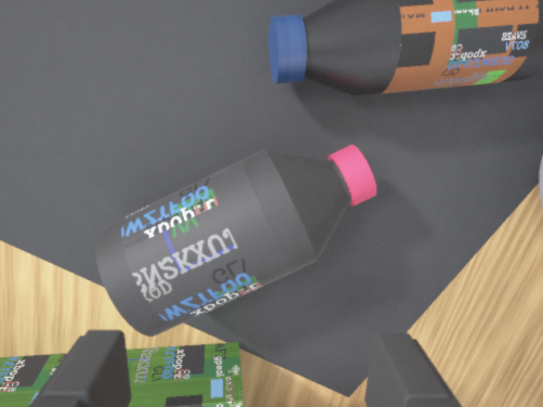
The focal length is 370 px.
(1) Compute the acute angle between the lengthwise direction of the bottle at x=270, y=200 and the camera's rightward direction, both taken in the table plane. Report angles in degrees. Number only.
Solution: 24
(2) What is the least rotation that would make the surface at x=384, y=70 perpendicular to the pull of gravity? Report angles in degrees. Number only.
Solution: 33
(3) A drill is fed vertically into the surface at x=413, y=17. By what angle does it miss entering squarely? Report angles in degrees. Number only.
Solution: 18
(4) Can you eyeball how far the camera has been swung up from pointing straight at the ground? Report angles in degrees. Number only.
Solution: 20
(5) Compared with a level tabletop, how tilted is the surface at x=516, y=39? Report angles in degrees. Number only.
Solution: 11
